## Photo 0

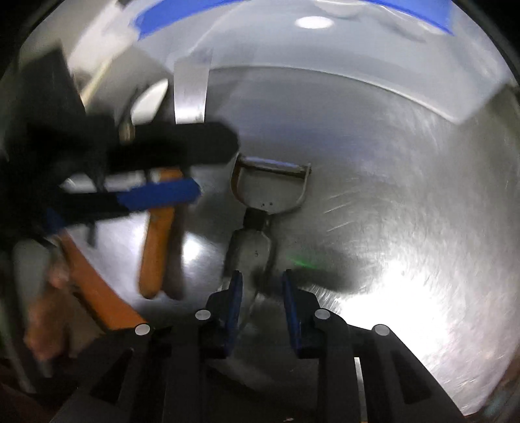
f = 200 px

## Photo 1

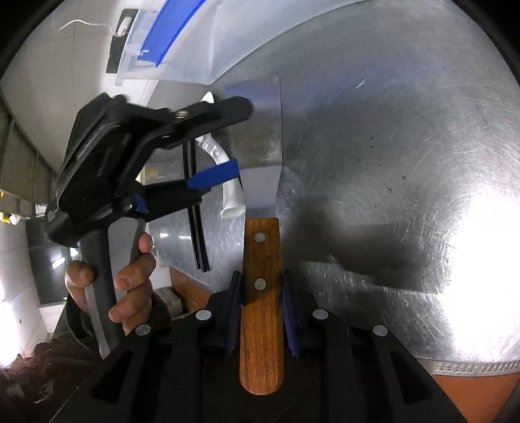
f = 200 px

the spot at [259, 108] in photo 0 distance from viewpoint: 6.8 in
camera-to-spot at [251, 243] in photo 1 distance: 4.8 in
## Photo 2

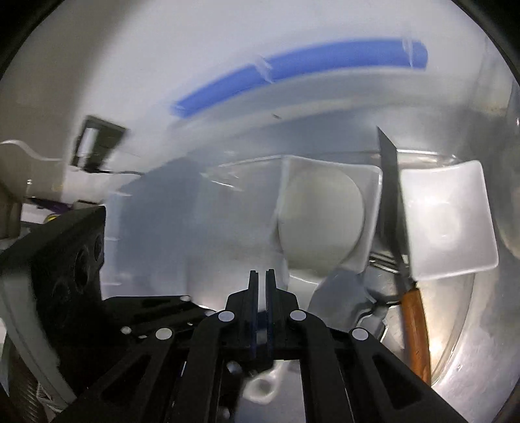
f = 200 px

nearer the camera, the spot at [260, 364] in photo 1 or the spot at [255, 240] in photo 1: the spot at [260, 364] in photo 1
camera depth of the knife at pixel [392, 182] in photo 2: 6.6 in
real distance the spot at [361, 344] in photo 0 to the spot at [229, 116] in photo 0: 8.2 in
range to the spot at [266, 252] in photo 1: 4.7 in
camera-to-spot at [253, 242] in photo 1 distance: 4.8 in
